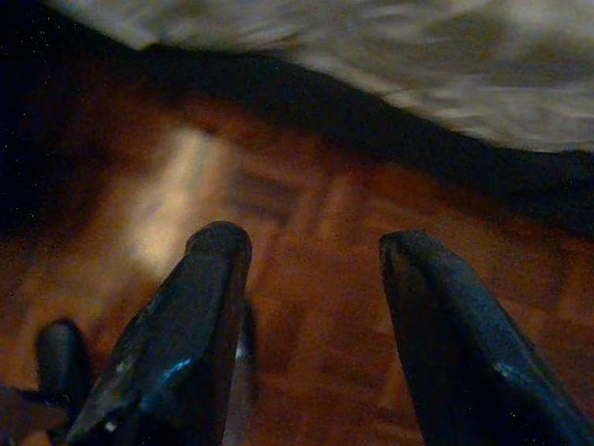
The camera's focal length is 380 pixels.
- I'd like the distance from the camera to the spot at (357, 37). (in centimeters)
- around 38.5 cm
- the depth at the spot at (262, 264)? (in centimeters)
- around 67.6 cm
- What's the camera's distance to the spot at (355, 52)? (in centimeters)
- around 40.9 cm
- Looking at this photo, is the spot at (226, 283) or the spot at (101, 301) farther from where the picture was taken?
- the spot at (101, 301)
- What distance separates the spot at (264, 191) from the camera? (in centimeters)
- around 68.1 cm
